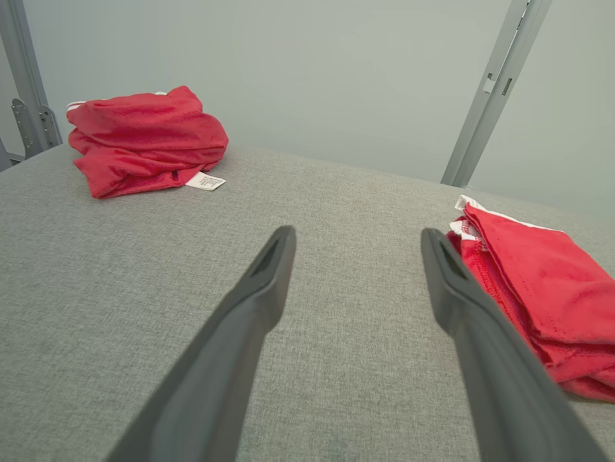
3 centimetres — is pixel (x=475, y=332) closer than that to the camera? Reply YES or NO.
NO
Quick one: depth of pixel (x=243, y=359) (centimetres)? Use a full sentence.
The distance between the lens and pixel (x=243, y=359) is 7 centimetres.
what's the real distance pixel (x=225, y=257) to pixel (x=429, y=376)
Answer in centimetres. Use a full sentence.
The segment joining pixel (x=225, y=257) and pixel (x=429, y=376) has a length of 17 centimetres.
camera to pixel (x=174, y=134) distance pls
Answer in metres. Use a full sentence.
In this image, the depth of pixel (x=174, y=134) is roughly 0.32 metres.
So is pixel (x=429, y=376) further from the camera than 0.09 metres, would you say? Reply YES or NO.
YES
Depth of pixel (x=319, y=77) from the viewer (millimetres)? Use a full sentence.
From the viewpoint of this photo, pixel (x=319, y=77) is 645 millimetres away.
